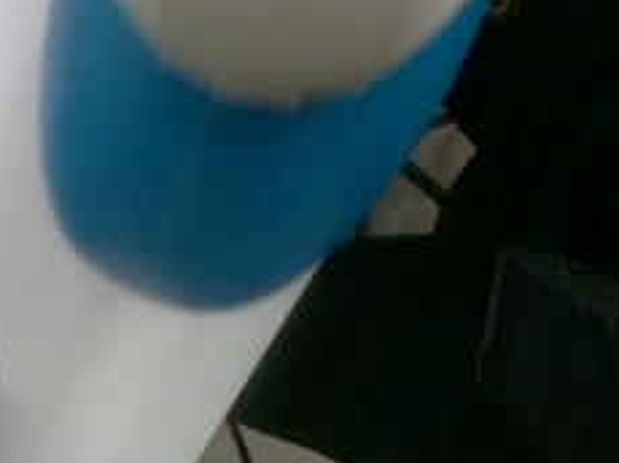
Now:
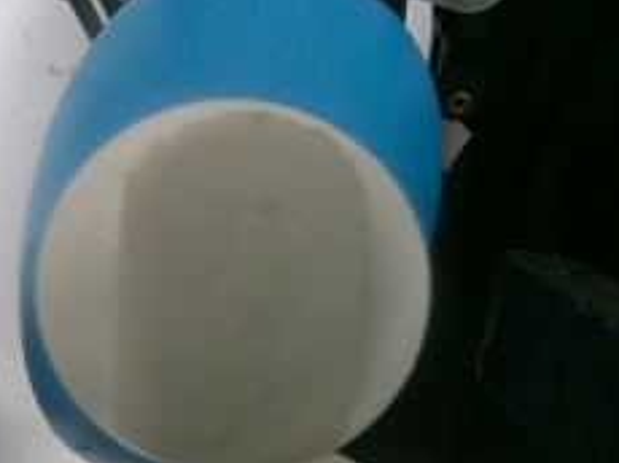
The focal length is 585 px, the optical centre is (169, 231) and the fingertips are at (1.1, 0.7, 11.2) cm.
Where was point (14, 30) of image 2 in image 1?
[36, 8]
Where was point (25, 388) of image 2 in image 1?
[23, 372]
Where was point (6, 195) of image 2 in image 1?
[17, 172]
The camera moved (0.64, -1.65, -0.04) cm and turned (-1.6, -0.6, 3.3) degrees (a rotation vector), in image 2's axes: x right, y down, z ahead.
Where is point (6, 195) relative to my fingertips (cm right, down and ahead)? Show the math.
Match in image 1: (17, 172)
Lens distortion: small
With the camera's turn undone = (17, 172) rotated by (1.6, 0.6, -3.3) degrees = (19, 164)
Shift in y = 164 - 195 = -31 px
Pixels from centre = 164 - 231 = -67 px
Depth = (focal length · move down - pixels from centre · move ahead) / shift = (585 · (-1.65) - (-67) · (-0.04)) / (-31) = (-965.25 - 2.68) / (-31) = -967.93 / (-31) = 31.2 cm
Right of the camera = (x - centre x) · depth / focal length = (6 - 169) · 31.2 / 585 = -8.7 cm
Down from the camera = (y - centre y) · depth / focal length = (195 - 231) · 31.2 / 585 = -1.9 cm
Offset = (right, down, depth) - fingertips = (-8.7, -1.9, 31.2) - (1.1, 0.7, 11.2) = (-9.8, -2.6, 20.0) cm
Is that point where the fingertips would close? no
